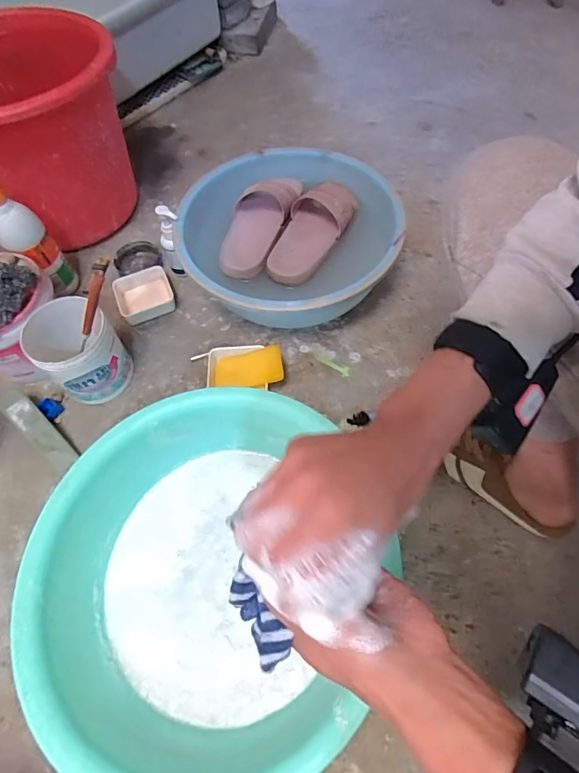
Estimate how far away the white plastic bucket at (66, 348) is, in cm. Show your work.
Edge pixels: (35, 310), (125, 388)
True span ≈ 17.5 cm
Span in the image = √((125 - 35)² + (388 - 310)²) = 119 px
Focal length ≈ 460 px
Distance from the camera = focal length · true span / span in the image = 460 · 17.5 / 119 = 67.6 cm
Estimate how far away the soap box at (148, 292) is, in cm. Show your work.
Edge pixels: (116, 305), (172, 286)
True span ≈ 10.1 cm
Span in the image = √((172 - 116)² + (305 - 286)²) = 59 px
Distance from the camera = focal length · true span / span in the image = 460 · 10.1 / 59 = 78.7 cm
